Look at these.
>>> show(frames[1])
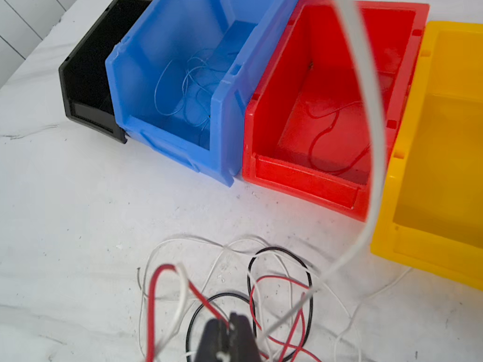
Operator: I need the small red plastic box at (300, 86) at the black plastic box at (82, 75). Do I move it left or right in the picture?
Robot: Left.
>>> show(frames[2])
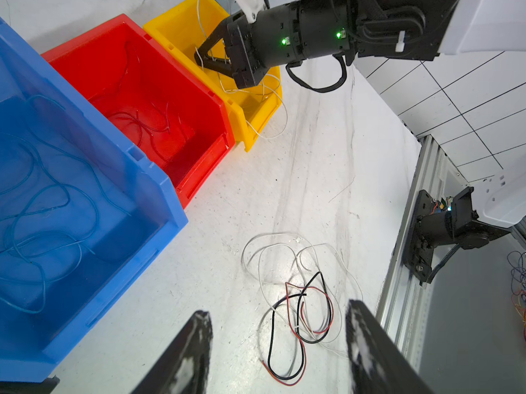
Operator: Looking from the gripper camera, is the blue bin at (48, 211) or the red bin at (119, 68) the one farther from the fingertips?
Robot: The red bin.
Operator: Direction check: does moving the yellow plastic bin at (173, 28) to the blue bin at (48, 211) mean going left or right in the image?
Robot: Left.
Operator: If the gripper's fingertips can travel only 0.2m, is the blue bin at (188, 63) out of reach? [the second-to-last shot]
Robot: Yep.
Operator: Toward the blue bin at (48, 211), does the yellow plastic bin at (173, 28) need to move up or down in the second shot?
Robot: Down.
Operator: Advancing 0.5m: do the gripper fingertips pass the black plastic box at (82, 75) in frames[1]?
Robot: Yep.
